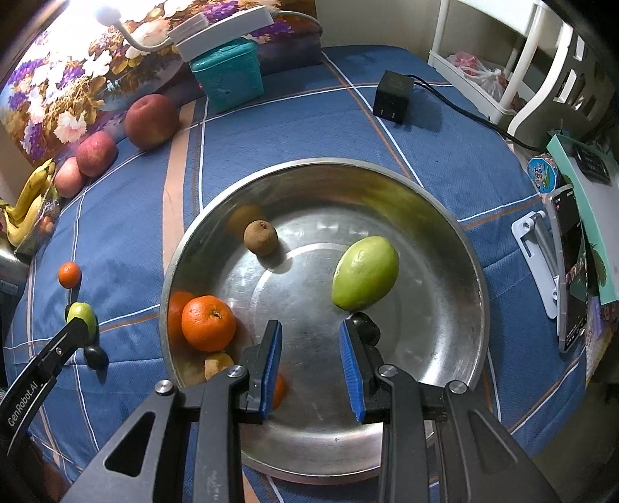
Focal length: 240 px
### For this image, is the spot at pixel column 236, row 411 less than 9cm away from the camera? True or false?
true

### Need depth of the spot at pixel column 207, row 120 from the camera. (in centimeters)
approximately 24.5cm

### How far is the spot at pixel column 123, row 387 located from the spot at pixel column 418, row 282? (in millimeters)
approximately 293mm

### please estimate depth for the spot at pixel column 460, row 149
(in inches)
approximately 8.1in

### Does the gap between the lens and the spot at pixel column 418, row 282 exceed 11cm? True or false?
true

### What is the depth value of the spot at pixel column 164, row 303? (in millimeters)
approximately 149mm

